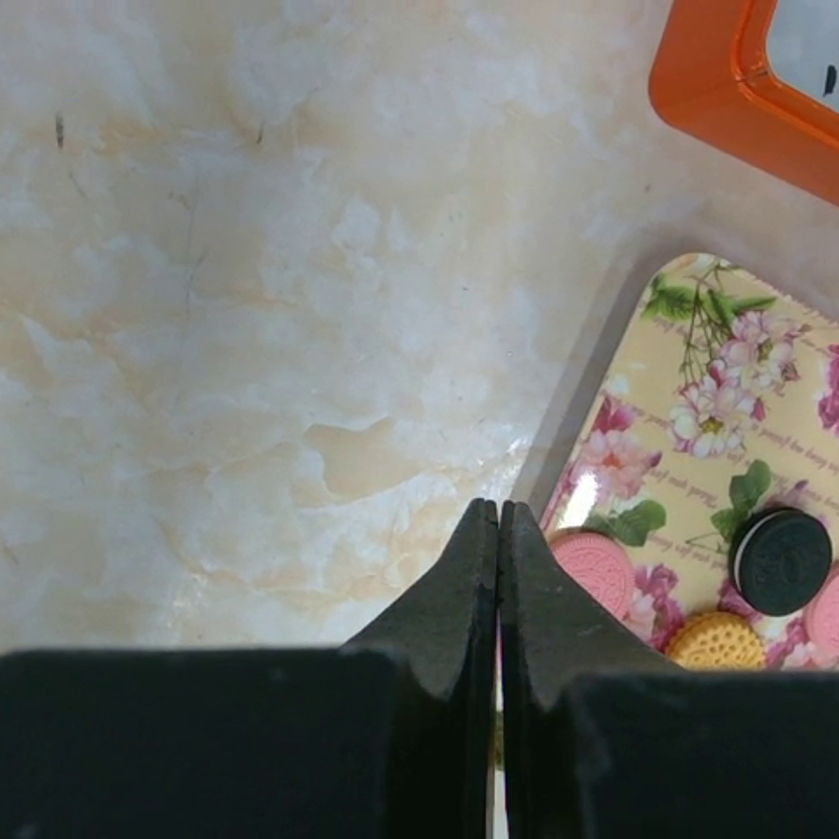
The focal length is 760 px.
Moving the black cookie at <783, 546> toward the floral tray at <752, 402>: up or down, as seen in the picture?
up

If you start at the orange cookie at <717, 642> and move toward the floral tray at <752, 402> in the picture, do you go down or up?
up

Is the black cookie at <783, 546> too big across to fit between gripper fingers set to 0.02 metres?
yep

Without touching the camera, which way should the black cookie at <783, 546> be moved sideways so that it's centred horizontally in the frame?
left

